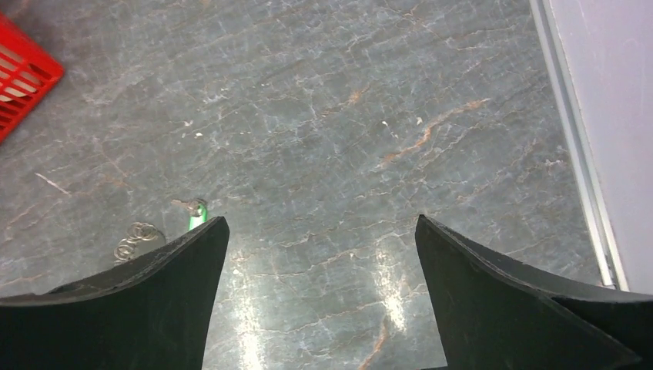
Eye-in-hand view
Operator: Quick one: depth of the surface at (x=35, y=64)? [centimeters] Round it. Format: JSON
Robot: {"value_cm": 46}
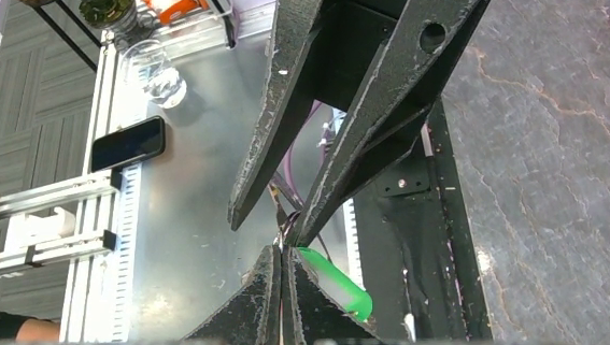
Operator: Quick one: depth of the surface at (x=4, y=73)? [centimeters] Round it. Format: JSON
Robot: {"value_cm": 245}
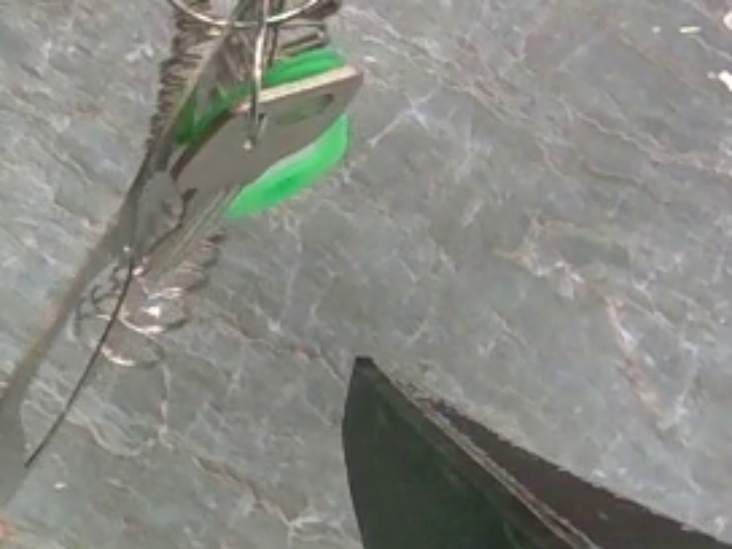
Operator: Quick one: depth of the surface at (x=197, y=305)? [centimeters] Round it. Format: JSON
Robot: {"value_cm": 39}
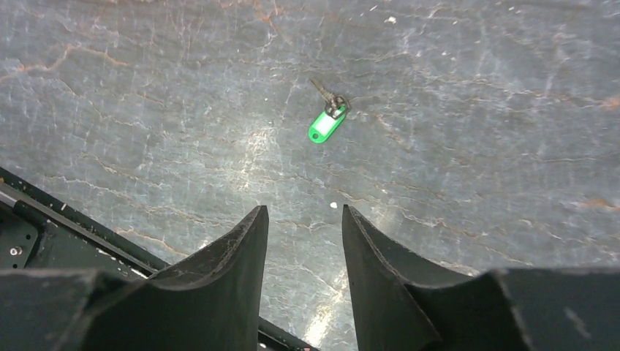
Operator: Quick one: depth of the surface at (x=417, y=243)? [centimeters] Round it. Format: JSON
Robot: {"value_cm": 33}
